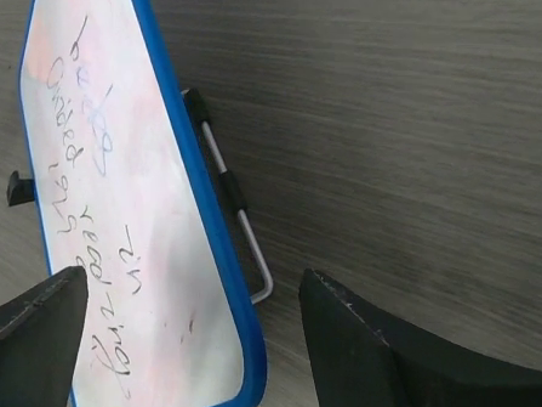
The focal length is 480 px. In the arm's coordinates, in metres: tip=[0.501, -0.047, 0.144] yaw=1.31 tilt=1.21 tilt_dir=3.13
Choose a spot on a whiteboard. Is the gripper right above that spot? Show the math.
Whiteboard: pixel (170, 366)
Spot straight below the gripper: (199, 279)
Gap right in the image ≈ -0.026 m
Gap up in the image ≈ -0.028 m
Image right, in the arm's axes = (cos(yaw), sin(yaw)) = (cos(1.31), sin(1.31)) = (0.258, 0.966)
Image up, in the arm's axes = (-sin(yaw), cos(yaw)) = (-0.966, 0.258)
Move = gap right · image right + gap up · image up = -0.026 · (0.258, 0.966) + (-0.028) · (-0.966, 0.258) = (0.020, -0.032) m
New position = tip + move = (0.501, -0.047) + (0.020, -0.032) = (0.521, -0.079) m
Length of the move = √(0.020² + (-0.032)²) = 0.038 m
Lined up (within 0.02 m)? 0.038 ≥ 0.02, so no
